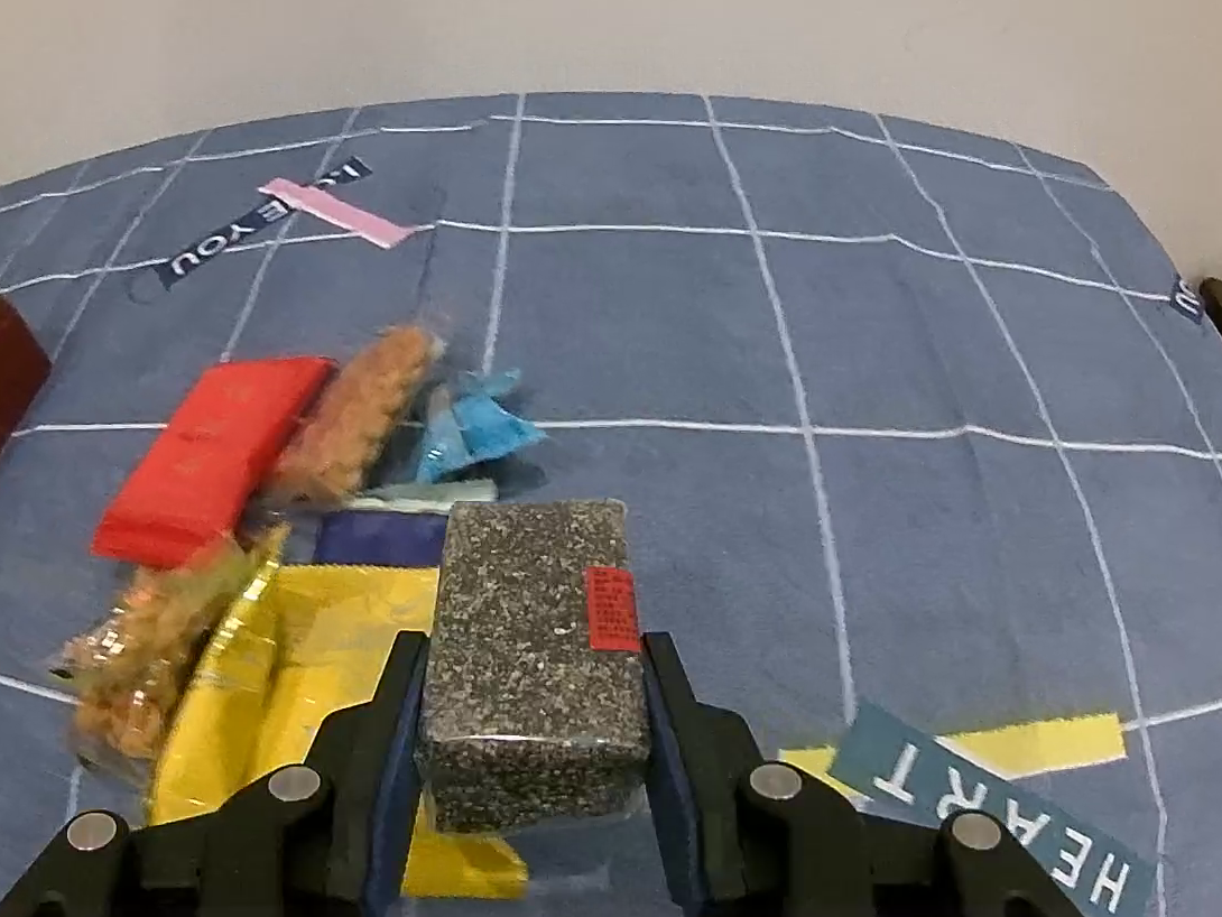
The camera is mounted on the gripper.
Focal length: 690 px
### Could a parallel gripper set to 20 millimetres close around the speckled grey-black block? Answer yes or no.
no

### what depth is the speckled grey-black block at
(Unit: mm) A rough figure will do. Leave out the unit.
95

